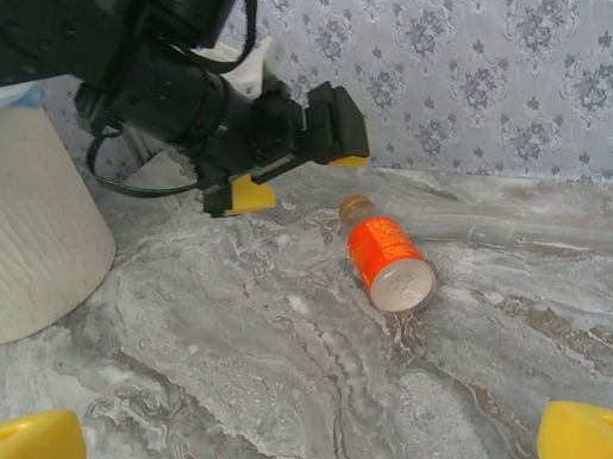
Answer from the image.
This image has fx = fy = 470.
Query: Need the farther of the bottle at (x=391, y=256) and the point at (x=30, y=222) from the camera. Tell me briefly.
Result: The more distant is the point at (x=30, y=222).
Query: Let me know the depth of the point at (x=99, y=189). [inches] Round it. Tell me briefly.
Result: Looks like 32 in.
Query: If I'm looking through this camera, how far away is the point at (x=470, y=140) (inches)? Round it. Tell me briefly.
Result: Somewhere near 23 in.
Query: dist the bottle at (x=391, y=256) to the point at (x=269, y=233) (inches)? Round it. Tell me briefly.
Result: Close to 8 in.
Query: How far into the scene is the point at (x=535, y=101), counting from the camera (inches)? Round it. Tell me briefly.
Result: About 20 in.
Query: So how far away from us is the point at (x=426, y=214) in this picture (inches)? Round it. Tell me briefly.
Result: I'd estimate 21 in.
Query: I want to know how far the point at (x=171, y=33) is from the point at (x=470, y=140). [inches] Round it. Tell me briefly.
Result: About 16 in, straight-line.
